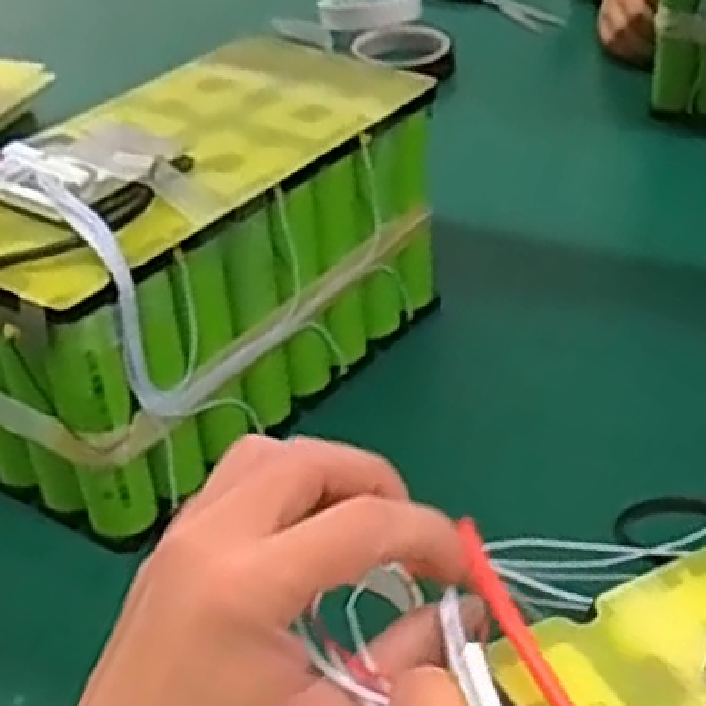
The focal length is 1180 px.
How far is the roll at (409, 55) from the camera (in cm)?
103.1
